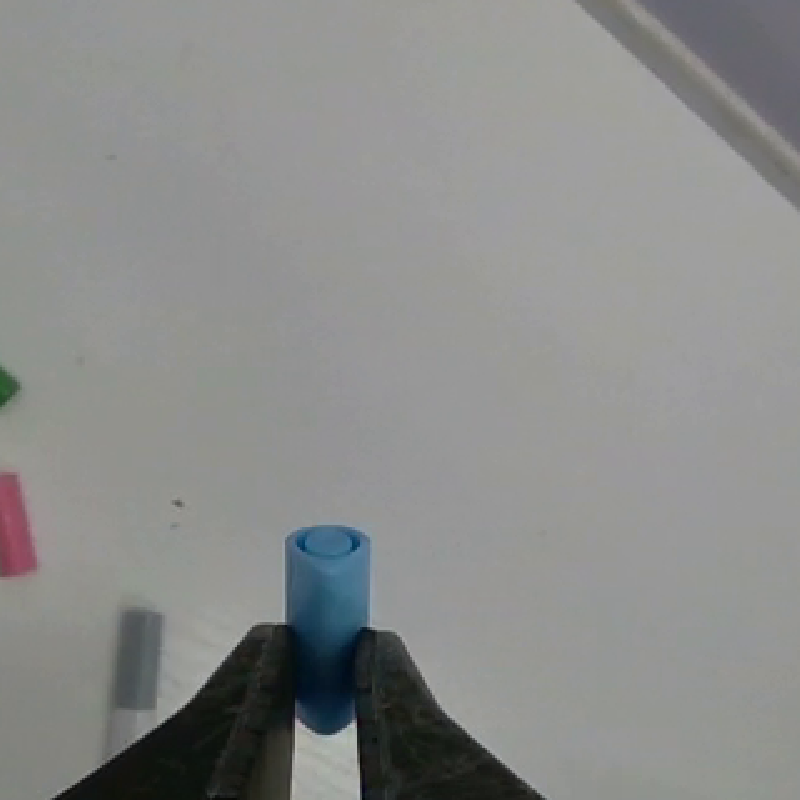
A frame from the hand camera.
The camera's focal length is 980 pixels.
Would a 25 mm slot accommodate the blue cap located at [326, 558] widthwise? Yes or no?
Yes
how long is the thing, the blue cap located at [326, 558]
Around 32 mm
